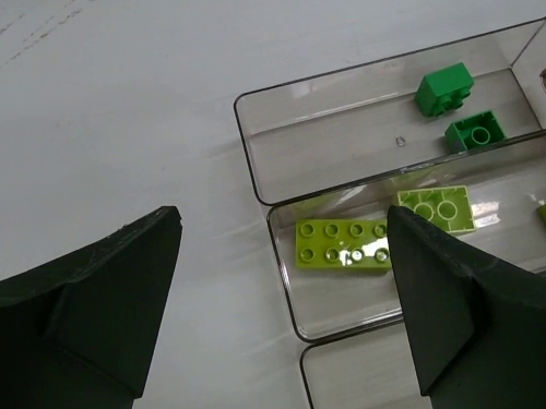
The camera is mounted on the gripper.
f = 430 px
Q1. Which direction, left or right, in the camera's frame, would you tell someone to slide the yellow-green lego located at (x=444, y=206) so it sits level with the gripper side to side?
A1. left

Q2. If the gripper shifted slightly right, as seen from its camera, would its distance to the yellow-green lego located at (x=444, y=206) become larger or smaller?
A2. smaller

